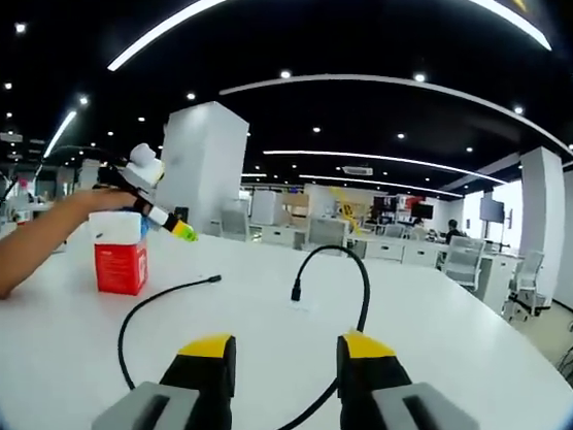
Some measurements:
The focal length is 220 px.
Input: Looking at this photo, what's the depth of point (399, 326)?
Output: 303 millimetres
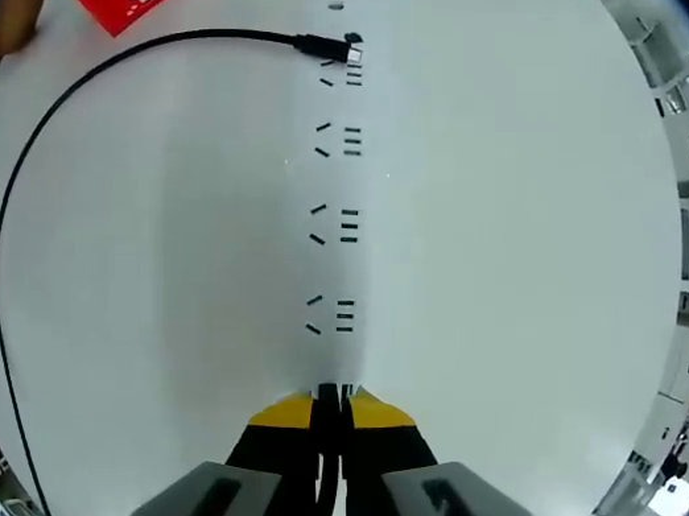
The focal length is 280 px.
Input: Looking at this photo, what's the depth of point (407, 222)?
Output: 135 millimetres
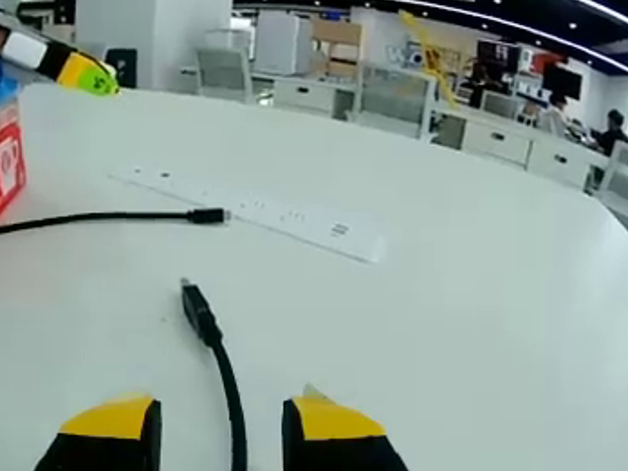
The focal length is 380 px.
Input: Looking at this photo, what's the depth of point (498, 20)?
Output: 5535 millimetres
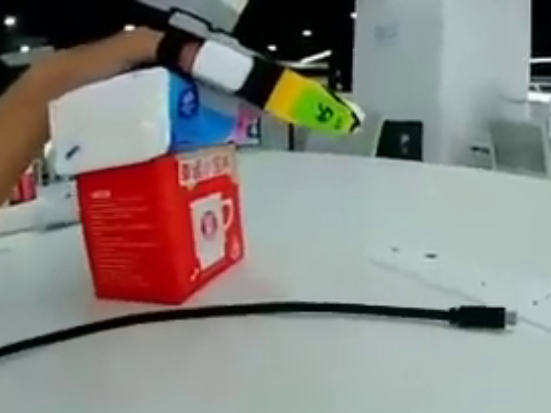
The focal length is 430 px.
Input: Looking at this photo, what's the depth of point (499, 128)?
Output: 2343 millimetres
